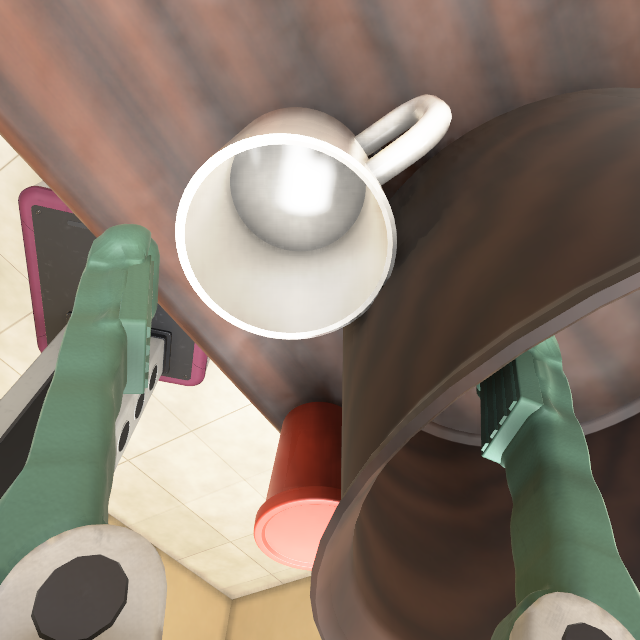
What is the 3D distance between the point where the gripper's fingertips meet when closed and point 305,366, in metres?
0.184

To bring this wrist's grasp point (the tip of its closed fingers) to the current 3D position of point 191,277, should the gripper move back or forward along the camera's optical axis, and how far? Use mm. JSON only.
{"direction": "forward", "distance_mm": 45}

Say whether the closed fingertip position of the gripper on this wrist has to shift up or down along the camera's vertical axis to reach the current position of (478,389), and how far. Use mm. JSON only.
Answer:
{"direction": "down", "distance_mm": 25}

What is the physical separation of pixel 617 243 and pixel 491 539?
0.241 m

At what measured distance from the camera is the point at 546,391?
0.109 m

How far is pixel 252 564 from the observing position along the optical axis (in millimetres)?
1971

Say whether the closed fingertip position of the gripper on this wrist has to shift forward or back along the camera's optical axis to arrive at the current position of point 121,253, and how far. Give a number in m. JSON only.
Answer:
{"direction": "back", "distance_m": 0.026}

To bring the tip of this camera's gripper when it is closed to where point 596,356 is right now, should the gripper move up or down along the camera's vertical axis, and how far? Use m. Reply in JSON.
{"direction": "down", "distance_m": 0.027}

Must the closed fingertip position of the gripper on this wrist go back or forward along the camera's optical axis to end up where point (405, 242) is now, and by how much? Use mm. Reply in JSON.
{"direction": "forward", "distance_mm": 48}

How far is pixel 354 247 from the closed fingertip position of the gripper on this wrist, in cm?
10.2

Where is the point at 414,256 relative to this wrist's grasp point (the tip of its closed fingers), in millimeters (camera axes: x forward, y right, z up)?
(32, 32, 21)

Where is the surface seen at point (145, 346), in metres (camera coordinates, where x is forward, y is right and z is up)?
(0.097, -0.038, -0.006)

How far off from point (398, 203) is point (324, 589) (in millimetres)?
168

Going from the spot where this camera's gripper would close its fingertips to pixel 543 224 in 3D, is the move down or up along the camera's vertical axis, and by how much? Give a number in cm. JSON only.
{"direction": "up", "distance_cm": 2.3}

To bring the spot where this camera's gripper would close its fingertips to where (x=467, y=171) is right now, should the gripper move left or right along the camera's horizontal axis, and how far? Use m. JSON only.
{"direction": "right", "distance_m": 0.057}

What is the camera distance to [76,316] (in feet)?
0.302

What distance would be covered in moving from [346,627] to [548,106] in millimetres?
228

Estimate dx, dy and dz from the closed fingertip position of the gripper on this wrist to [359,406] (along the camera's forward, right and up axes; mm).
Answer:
(21, 11, -33)

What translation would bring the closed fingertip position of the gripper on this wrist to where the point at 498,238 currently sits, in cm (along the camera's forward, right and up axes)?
(-0.5, 4.9, 2.1)

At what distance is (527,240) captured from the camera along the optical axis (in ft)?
0.395
